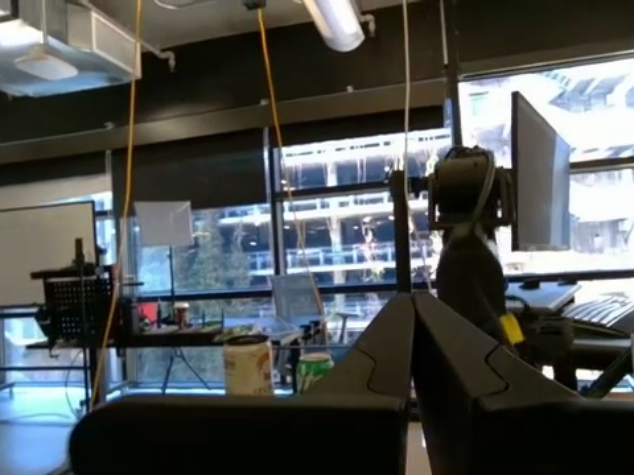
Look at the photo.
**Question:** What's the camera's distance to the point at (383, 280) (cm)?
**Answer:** approximately 339.4 centimetres

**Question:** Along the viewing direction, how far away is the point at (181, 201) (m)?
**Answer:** approximately 3.779 metres

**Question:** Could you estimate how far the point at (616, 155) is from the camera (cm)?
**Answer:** approximately 306.7 centimetres

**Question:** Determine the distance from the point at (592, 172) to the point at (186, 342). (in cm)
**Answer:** approximately 310.1 centimetres

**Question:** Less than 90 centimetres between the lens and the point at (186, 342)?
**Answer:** nope

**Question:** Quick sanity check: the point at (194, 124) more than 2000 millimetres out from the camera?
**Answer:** yep

